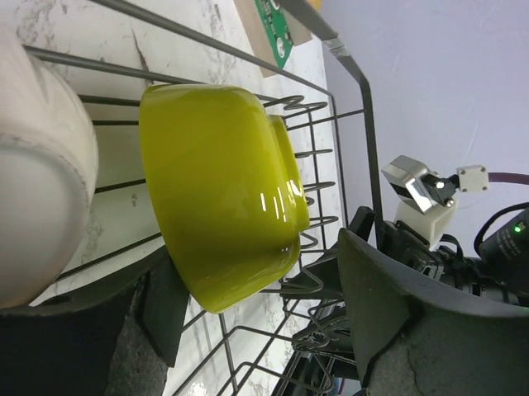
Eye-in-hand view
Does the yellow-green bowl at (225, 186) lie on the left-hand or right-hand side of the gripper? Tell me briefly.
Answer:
I'd say left.
